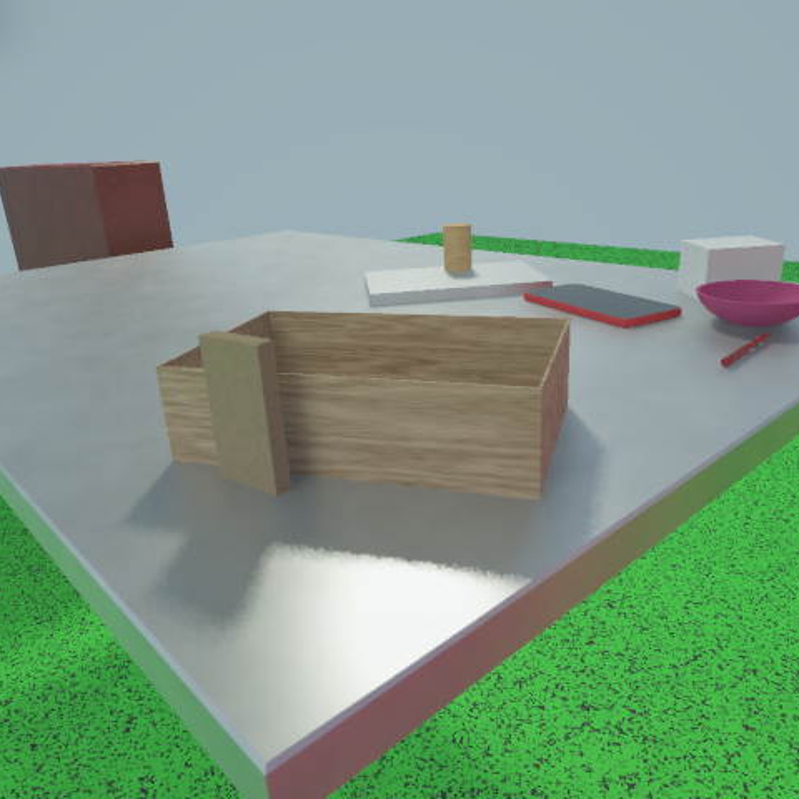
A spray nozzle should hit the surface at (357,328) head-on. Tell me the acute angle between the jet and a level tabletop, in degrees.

0

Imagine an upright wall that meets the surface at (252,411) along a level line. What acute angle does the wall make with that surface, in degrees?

0

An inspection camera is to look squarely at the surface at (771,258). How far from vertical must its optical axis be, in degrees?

90

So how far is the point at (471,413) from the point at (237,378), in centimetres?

12.0

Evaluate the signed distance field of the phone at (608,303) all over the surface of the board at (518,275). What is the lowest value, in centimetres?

0.7

